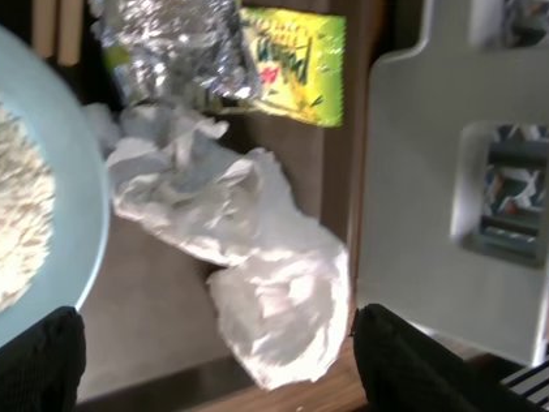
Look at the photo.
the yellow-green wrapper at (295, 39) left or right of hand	right
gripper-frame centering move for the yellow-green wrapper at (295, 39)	right 40 mm; up 41 mm
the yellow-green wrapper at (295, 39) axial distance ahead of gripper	149 mm
